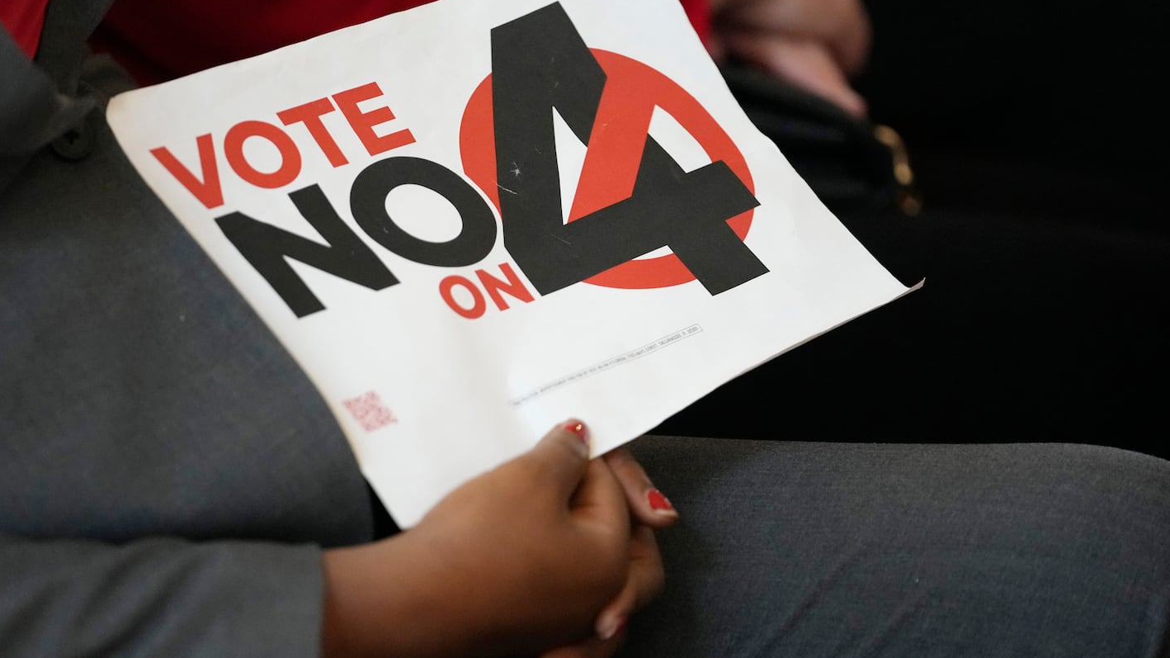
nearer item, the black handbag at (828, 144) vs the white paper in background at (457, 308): the white paper in background
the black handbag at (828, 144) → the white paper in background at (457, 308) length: 0.357 meters
